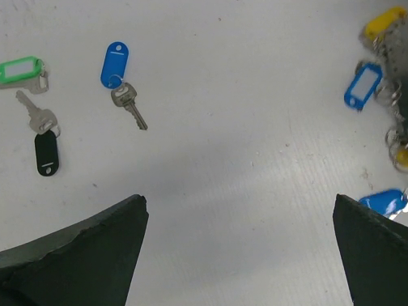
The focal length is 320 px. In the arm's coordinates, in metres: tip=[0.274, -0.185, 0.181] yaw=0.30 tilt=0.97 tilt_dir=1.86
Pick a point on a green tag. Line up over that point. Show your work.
Green tag: pixel (18, 70)
Going straight down, the gripper lands at: (238, 195)
Error right in the picture ≈ -0.224 m
Error up in the picture ≈ 0.123 m
Picture right, in the arm's axes = (cos(yaw), sin(yaw)) = (cos(0.30), sin(0.30)) = (0.955, 0.296)
Picture up, in the arm's axes = (-sin(yaw), cos(yaw)) = (-0.296, 0.955)
Move = error right × picture right + error up × picture up = -0.224 × (0.955, 0.296) + 0.123 × (-0.296, 0.955) = (-0.250, 0.051) m
Goal = tip + move = (0.274, -0.185) + (-0.250, 0.051) = (0.024, -0.134) m
Distance to move = √((-0.250)² + 0.051²) = 0.255 m
Lined up to begin with (within 0.02 m)? 0.255 ≥ 0.02, so no
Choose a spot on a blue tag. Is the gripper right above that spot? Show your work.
Blue tag: pixel (115, 66)
Going straight down, the gripper lands at: (238, 195)
Error right in the picture ≈ -0.126 m
Error up in the picture ≈ 0.128 m
Picture right, in the arm's axes = (cos(yaw), sin(yaw)) = (cos(0.30), sin(0.30)) = (0.955, 0.296)
Picture up, in the arm's axes = (-sin(yaw), cos(yaw)) = (-0.296, 0.955)
Move = error right × picture right + error up × picture up = -0.126 × (0.955, 0.296) + 0.128 × (-0.296, 0.955) = (-0.158, 0.085) m
Goal = tip + move = (0.274, -0.185) + (-0.158, 0.085) = (0.116, -0.100) m
Distance to move = √((-0.158)² + 0.085²) = 0.179 m
Lined up (within 0.02 m)? 0.179 ≥ 0.02, so no
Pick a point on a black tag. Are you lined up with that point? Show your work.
Black tag: pixel (46, 152)
Going straight down, the gripper lands at: (238, 195)
Error right in the picture ≈ -0.189 m
Error up in the picture ≈ 0.040 m
Picture right, in the arm's axes = (cos(yaw), sin(yaw)) = (cos(0.30), sin(0.30)) = (0.955, 0.296)
Picture up, in the arm's axes = (-sin(yaw), cos(yaw)) = (-0.296, 0.955)
Move = error right × picture right + error up × picture up = -0.189 × (0.955, 0.296) + 0.040 × (-0.296, 0.955) = (-0.192, -0.018) m
Goal = tip + move = (0.274, -0.185) + (-0.192, -0.018) = (0.082, -0.203) m
Distance to move = √((-0.192)² + (-0.018)²) = 0.193 m
Lined up (within 0.02 m)? 0.193 ≥ 0.02, so no
